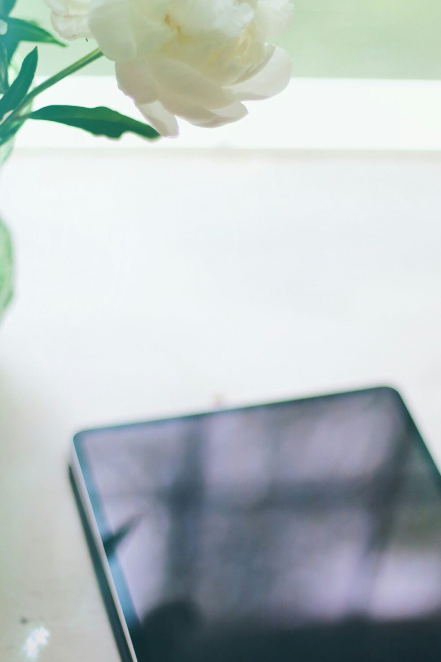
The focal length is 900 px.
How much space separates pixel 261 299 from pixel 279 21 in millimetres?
375

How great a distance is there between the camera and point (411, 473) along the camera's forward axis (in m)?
0.65

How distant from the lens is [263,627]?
55 centimetres

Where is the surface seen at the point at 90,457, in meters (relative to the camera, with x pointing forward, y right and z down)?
(0.64, -0.09, 0.09)

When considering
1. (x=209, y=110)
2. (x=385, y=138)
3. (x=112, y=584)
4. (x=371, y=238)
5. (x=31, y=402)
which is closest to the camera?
(x=209, y=110)

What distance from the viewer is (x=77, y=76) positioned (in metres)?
1.10

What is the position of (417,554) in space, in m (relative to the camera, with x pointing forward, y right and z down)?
(0.60, 0.13, 0.15)

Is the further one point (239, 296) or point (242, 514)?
point (239, 296)

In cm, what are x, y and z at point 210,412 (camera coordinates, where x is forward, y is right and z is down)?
(67, -1, 6)

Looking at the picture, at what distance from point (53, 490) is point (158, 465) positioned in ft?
0.26

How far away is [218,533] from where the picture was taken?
0.60 m

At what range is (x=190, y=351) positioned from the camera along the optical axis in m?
0.75

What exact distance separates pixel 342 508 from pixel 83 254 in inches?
13.6

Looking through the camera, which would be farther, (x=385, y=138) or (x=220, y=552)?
(x=385, y=138)

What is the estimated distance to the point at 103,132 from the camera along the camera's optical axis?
19.8 inches

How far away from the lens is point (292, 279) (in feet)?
2.66

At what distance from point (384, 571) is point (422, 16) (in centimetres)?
318

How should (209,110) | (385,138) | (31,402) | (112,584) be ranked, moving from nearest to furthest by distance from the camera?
(209,110)
(112,584)
(31,402)
(385,138)

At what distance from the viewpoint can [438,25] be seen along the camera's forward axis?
3302 millimetres

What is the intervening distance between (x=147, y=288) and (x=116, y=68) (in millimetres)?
375

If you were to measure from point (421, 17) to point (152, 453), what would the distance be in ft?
10.3

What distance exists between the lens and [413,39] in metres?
3.25

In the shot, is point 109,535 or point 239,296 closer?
point 109,535
